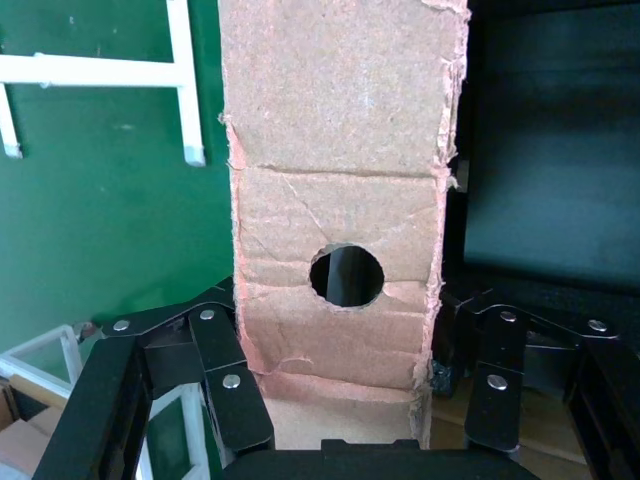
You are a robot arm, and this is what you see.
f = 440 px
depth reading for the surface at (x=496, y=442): 7.9 centimetres
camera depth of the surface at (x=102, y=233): 163.2 centimetres
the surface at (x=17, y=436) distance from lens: 117.8 centimetres
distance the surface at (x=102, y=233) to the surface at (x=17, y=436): 73.1 centimetres
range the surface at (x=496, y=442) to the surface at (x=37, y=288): 235.5 centimetres
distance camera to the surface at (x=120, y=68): 97.4 centimetres
